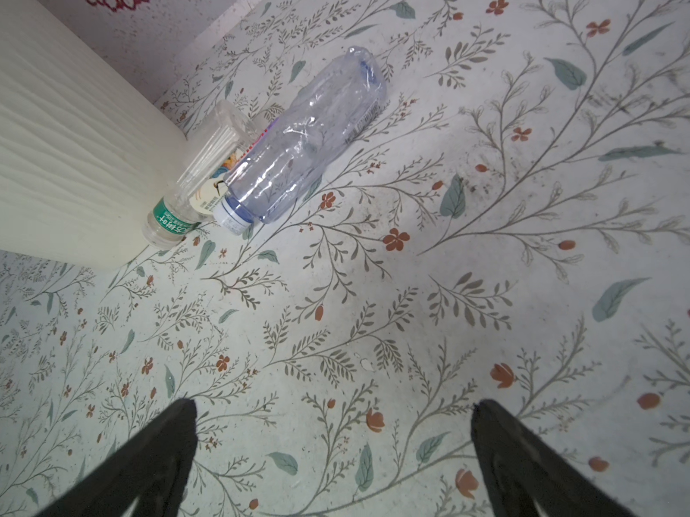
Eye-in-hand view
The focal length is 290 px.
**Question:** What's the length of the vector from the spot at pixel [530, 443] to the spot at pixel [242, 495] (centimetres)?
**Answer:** 21.7 centimetres

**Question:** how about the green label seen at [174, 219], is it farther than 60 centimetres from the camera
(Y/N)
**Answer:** N

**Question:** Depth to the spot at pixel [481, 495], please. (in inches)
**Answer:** 6.2 inches

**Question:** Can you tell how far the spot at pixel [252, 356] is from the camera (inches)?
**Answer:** 9.6 inches

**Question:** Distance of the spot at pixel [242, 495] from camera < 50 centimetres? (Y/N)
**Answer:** Y

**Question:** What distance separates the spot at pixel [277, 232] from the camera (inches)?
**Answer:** 10.8 inches

